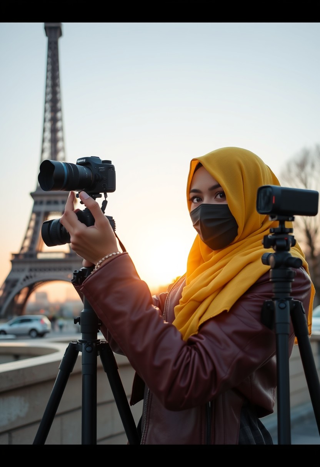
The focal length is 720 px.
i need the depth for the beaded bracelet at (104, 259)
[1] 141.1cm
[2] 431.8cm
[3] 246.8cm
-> 1
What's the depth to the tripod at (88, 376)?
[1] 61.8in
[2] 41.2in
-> 1
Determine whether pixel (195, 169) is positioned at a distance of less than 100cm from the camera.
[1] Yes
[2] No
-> 2
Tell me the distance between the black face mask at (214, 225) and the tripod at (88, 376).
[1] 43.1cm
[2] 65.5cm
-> 1
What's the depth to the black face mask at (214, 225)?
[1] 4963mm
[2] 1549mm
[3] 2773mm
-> 2
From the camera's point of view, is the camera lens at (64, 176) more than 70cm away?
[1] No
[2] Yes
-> 2
